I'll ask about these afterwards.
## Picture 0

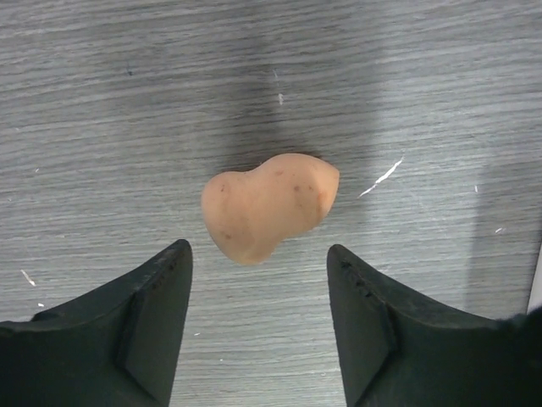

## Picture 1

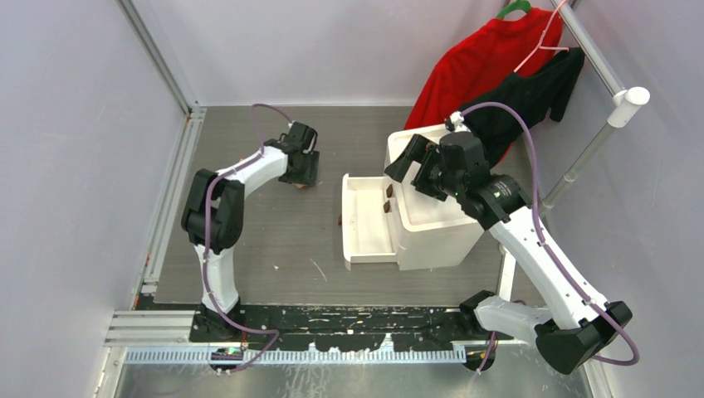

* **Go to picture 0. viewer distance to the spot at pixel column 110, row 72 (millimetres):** 148
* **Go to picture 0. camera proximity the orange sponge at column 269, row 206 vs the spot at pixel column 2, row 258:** orange sponge at column 269, row 206
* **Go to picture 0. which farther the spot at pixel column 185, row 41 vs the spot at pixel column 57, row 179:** spot at pixel column 57, row 179
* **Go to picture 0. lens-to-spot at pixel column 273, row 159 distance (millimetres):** 142
